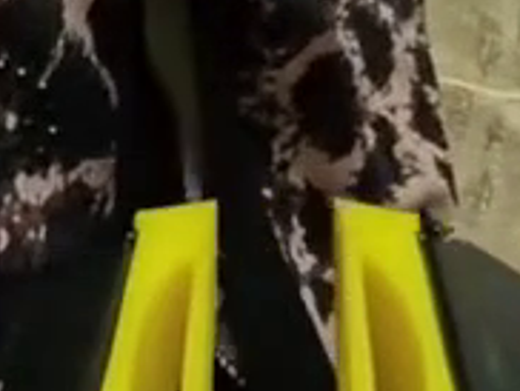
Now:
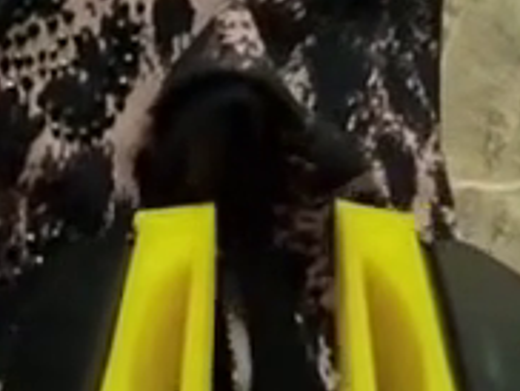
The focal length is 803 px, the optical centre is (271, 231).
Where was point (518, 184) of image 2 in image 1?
[516, 95]
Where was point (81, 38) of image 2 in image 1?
out of view
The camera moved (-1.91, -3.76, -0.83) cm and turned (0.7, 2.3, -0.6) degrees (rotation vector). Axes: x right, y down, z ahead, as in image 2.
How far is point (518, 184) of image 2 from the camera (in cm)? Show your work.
Match in image 1: (516, 95)
Lens distortion: too large to triangulate
Depth by eye ≈ 40.0 cm
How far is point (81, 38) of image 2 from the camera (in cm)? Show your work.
Match in image 1: out of view, so can't triangulate
Depth by eye ≈ 18.5 cm
